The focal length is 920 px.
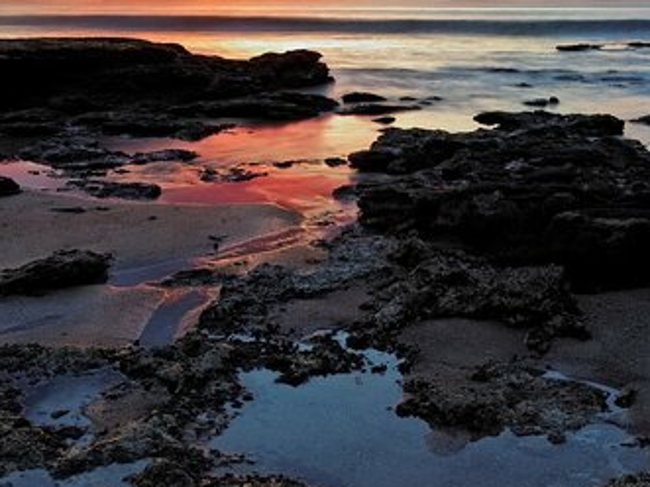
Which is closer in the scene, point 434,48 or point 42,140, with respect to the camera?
point 42,140

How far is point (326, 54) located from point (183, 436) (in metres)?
52.6

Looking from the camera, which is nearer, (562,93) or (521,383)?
(521,383)

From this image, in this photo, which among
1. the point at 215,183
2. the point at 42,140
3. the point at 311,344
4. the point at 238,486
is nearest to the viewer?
the point at 238,486

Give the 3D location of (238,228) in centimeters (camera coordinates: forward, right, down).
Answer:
(1281, -118, -21)

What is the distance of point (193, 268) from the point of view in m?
11.1

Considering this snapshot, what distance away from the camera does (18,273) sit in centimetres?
1022

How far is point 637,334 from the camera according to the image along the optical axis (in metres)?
8.54

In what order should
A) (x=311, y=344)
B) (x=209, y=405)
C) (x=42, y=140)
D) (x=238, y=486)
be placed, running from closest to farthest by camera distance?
(x=238, y=486) → (x=209, y=405) → (x=311, y=344) → (x=42, y=140)

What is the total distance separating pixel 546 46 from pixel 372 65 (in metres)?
26.1

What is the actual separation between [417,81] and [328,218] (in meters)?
26.4

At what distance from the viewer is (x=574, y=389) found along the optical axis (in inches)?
288

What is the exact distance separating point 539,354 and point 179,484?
3616mm

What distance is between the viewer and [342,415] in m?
7.18

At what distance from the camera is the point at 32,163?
19.2 metres

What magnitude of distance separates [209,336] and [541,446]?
11.5ft

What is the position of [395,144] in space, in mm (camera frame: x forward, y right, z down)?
(18794, 1458, -2039)

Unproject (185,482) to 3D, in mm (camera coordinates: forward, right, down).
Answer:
(6060, -897, 1545)

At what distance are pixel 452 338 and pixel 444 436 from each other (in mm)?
1884

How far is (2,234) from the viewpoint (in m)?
12.6

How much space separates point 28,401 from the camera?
7462mm

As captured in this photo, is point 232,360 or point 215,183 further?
point 215,183

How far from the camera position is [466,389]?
7353 millimetres
